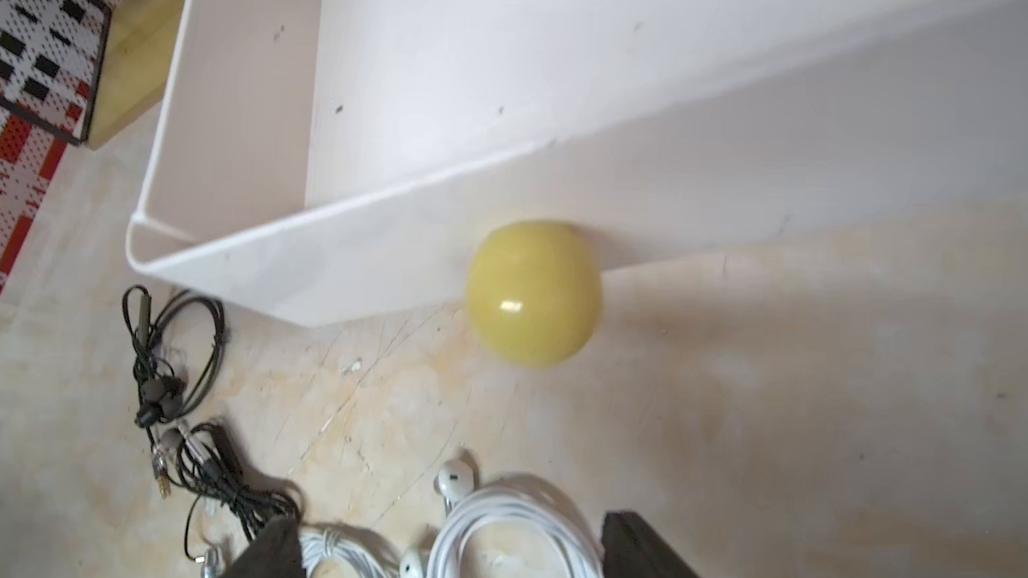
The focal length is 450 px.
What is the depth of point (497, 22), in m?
0.150
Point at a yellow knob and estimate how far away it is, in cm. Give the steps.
Position in the image: (535, 293)
Endpoints: (534, 221), (534, 367)
Size in the image = 367 − 221 = 146 px
True size ≈ 2.8 cm
Distance from the camera = focal length × true size ÷ size in the image = 450 × 2.8 ÷ 146 = 8.6 cm
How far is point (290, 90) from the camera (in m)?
0.173
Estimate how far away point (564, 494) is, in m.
0.176
